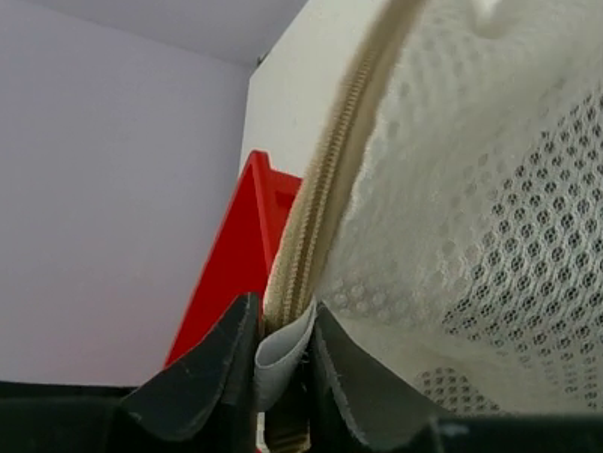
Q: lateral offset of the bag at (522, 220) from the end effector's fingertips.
0.061 meters to the right, roughly.
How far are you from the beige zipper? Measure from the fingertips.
roughly 0.030 meters
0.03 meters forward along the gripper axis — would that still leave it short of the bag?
No
